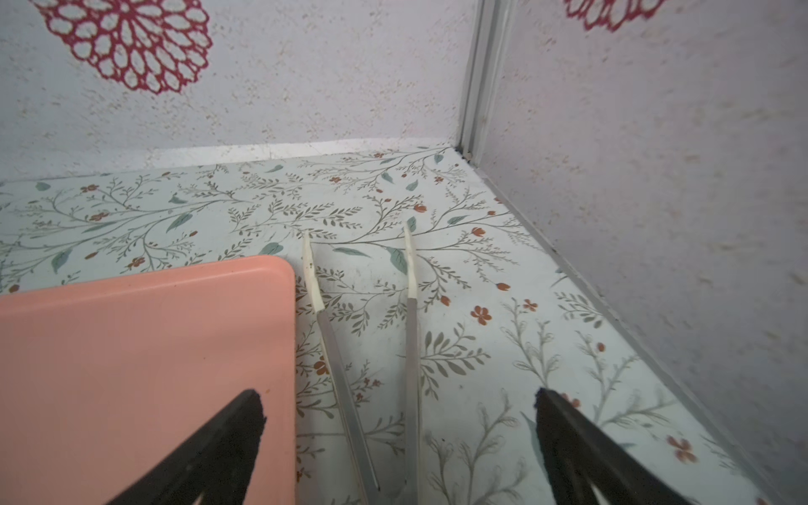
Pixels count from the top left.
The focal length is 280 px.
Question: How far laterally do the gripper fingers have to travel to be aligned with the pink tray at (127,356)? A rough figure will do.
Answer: 7 inches left

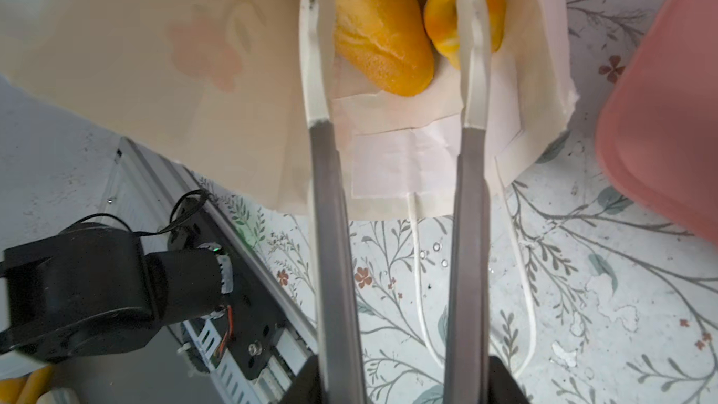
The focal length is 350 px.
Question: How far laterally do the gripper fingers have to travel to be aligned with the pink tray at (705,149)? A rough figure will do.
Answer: 6 inches right

